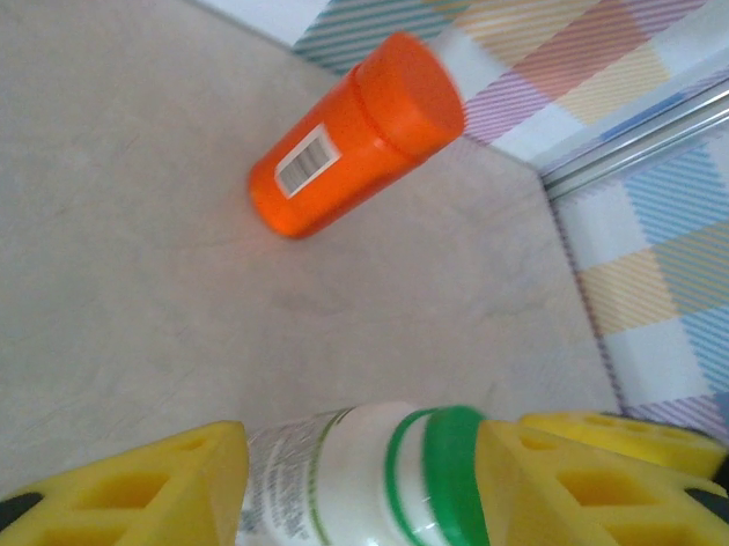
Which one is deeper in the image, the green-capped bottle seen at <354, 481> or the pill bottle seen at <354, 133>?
pill bottle
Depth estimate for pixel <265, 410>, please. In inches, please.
8.2
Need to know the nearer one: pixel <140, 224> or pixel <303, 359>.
pixel <140, 224>
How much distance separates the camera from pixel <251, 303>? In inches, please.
8.7
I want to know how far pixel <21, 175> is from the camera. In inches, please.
6.7
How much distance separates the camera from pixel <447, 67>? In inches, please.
14.6
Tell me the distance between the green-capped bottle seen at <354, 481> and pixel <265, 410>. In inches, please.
3.5
